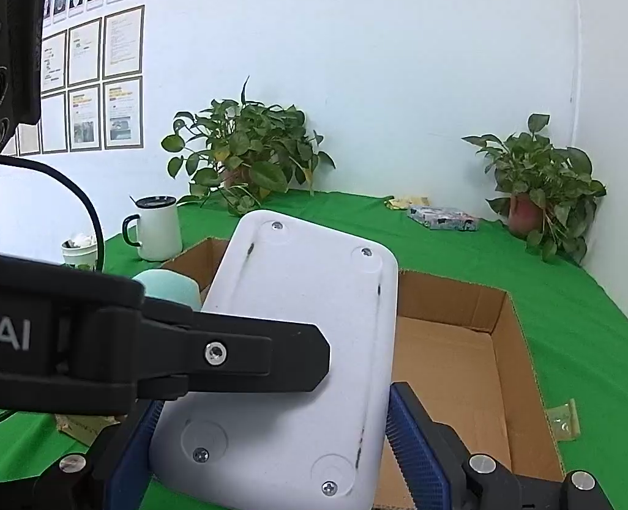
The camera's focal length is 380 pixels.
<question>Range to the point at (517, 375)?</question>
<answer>About 14.2 in</answer>
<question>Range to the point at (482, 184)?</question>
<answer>About 47.4 in</answer>
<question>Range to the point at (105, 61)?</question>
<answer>About 52.9 in</answer>
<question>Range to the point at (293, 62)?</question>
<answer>About 47.4 in</answer>
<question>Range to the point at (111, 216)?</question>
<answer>About 63.2 in</answer>
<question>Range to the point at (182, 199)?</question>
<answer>About 42.0 in</answer>
